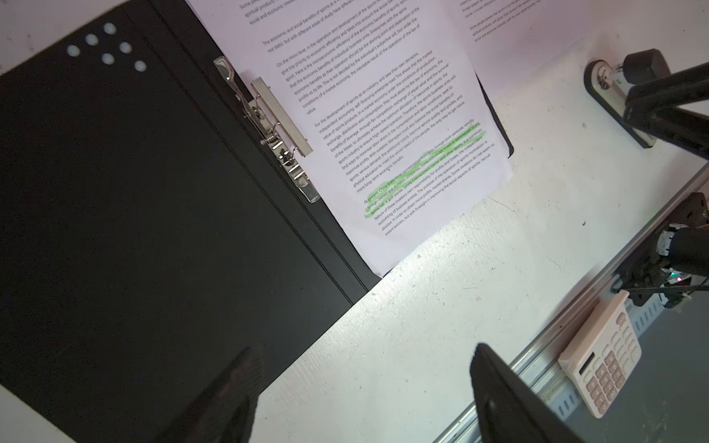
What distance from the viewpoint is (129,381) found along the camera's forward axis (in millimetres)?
238

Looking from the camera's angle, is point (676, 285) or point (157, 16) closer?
point (157, 16)

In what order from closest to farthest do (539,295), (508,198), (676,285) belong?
(508,198) → (539,295) → (676,285)

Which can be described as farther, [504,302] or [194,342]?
[504,302]

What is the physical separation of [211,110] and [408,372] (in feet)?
1.047

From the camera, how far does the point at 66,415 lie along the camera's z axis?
0.751 ft

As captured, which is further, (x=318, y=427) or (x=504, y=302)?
(x=504, y=302)

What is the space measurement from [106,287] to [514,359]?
443 mm

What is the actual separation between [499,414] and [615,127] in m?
0.460

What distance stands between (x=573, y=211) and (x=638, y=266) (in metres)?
0.144

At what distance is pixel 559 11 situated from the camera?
31.7 cm

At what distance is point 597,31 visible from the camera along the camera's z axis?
1.101ft

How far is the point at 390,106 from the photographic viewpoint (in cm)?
27.4

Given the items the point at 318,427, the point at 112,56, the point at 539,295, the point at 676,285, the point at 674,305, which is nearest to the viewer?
the point at 112,56

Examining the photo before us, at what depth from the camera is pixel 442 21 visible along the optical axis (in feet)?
0.917

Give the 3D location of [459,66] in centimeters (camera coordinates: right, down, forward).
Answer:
(11.6, -16.1, 28.9)

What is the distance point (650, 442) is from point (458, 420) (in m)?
0.384

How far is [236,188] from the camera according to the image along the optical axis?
0.244 meters

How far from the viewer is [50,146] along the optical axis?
0.681 ft

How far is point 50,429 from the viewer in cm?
22.7

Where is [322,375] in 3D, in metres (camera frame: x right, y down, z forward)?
(-0.033, 0.146, 0.284)

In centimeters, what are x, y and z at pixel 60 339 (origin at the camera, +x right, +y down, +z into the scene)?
(-23.1, 8.6, 22.2)

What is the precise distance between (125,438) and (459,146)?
1.326 ft
